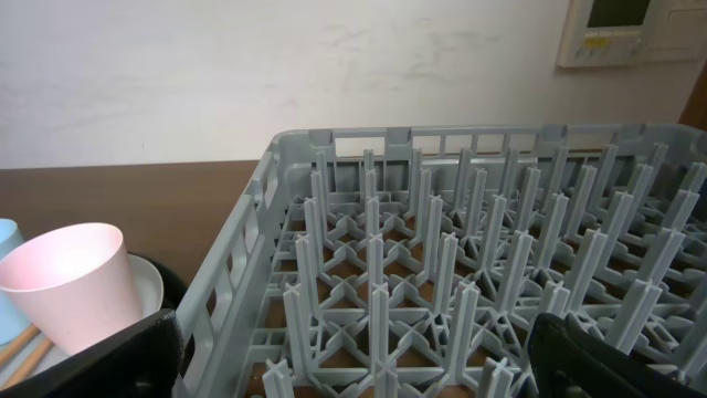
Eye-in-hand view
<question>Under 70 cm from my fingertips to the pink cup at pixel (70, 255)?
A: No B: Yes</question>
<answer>B</answer>
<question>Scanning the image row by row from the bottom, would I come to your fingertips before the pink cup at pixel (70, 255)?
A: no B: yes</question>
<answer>B</answer>
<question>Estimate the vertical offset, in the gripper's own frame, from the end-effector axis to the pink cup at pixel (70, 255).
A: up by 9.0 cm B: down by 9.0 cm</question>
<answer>B</answer>
